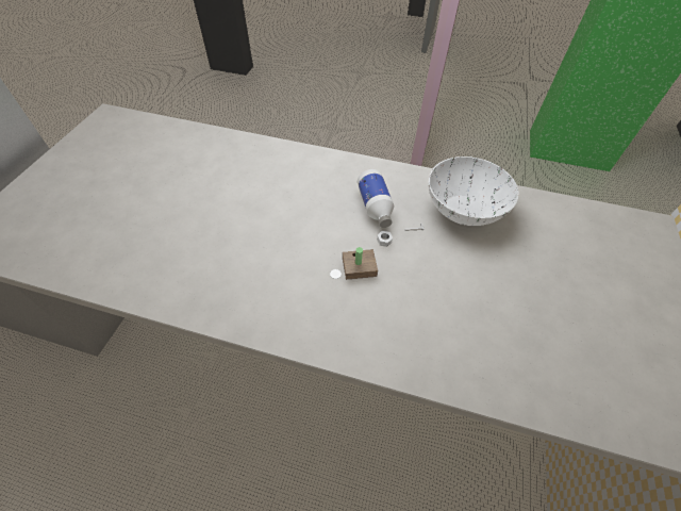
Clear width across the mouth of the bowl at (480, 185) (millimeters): 206 mm
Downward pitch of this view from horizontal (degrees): 53 degrees
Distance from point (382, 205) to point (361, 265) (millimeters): 162 mm
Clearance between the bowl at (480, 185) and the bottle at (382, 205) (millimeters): 89 mm
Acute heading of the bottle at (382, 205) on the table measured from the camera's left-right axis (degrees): 78 degrees
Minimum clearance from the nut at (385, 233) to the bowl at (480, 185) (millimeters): 125 mm
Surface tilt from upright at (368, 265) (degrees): 89 degrees
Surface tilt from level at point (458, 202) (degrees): 0 degrees
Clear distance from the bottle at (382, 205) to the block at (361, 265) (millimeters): 68 mm
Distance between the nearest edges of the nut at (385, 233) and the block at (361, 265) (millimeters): 34 mm
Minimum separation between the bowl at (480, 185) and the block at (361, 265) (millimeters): 184 mm
